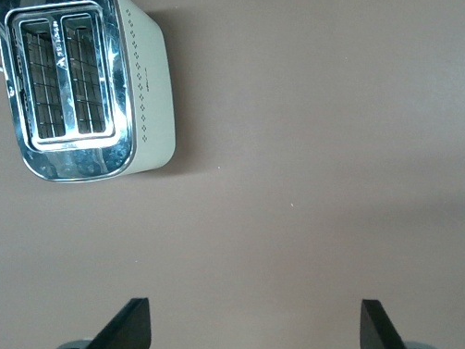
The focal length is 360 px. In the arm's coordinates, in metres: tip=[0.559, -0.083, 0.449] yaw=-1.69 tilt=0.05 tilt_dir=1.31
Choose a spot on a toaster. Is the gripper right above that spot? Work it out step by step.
Toaster: at (84, 58)
Where the gripper would land: (285, 200)
Error right in the image ≈ -0.253 m
Error up in the image ≈ 0.208 m
Image right, in the arm's axes = (cos(yaw), sin(yaw)) = (cos(-1.69), sin(-1.69)) = (-0.119, -0.993)
Image up, in the arm's axes = (-sin(yaw), cos(yaw)) = (0.993, -0.119)
Move = error right · image right + error up · image up = -0.253 · (-0.119, -0.993) + 0.208 · (0.993, -0.119) = (0.237, 0.226) m
New position = tip + move = (0.559, -0.083) + (0.237, 0.226) = (0.796, 0.143) m
Length of the move = √(0.237² + 0.226²) = 0.327 m
Lined up (within 0.02 m)? 0.327 ≥ 0.02, so no
